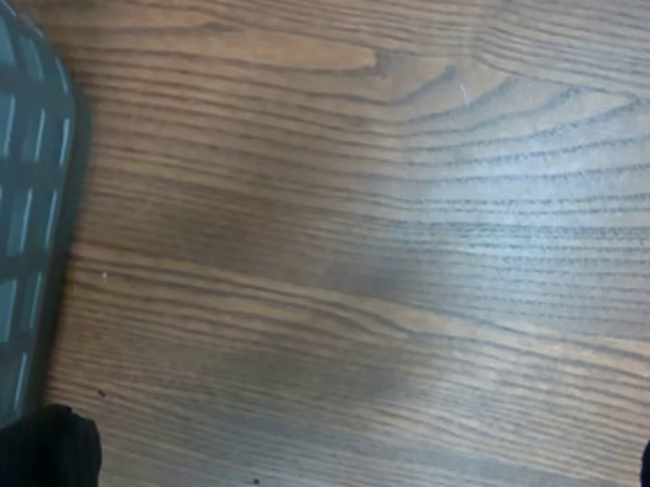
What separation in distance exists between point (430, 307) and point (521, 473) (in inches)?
3.81

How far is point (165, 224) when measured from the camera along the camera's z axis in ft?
0.987

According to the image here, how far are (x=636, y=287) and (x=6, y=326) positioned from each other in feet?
0.933

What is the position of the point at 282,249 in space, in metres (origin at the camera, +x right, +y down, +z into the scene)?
(-0.021, 0.003, 0.296)

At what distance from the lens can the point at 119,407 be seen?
30.7cm

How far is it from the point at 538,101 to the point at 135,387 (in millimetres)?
250

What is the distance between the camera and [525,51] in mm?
281

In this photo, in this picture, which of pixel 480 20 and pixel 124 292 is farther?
pixel 124 292

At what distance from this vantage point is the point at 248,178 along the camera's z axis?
11.65 inches

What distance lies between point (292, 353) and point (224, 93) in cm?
13.5

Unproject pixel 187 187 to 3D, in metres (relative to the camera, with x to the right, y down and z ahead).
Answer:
(-0.069, -0.029, 0.299)

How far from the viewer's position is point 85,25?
0.301 metres

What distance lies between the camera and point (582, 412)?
0.937 feet

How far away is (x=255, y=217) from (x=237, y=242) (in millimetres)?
16

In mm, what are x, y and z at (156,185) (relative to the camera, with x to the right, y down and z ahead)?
(-85, -30, 300)

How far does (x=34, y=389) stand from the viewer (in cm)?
29.3

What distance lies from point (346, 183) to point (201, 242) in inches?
3.12

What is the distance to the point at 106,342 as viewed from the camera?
1.004 ft

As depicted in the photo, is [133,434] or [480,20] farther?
[133,434]

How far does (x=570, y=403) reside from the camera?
0.286 metres
